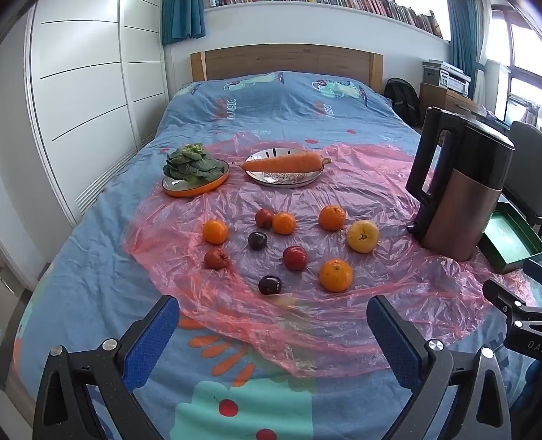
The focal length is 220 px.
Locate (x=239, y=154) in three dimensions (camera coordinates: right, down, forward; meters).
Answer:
(-0.090, -0.188, 0.616)

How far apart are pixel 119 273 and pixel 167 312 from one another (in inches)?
11.53

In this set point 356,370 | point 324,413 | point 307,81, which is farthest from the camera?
point 307,81

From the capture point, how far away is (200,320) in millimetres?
233

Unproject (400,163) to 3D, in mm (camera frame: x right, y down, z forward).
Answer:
(391, -178, 576)

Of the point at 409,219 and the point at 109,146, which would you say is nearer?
the point at 409,219

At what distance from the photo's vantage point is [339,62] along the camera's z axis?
4.521 ft

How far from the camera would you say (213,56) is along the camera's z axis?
53.77 inches

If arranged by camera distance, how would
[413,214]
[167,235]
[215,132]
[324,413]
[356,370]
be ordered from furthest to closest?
[215,132] > [413,214] > [167,235] > [356,370] > [324,413]

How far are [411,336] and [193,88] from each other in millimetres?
1535

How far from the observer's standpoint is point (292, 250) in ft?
0.984

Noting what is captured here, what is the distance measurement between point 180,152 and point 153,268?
30.4cm

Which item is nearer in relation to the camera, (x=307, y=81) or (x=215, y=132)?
(x=215, y=132)

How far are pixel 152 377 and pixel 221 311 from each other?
0.406ft

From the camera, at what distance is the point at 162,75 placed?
139.9 cm

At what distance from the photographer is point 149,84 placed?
48.63 inches

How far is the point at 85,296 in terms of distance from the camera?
26.1 cm

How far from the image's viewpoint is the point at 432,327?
0.203m

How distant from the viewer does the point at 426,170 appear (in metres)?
0.261

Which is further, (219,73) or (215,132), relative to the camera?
(219,73)

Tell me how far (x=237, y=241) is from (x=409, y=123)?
6.030 ft

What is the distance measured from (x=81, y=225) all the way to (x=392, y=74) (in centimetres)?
224.8

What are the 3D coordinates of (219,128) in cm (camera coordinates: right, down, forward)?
(-23.0, -41.0, 91.5)
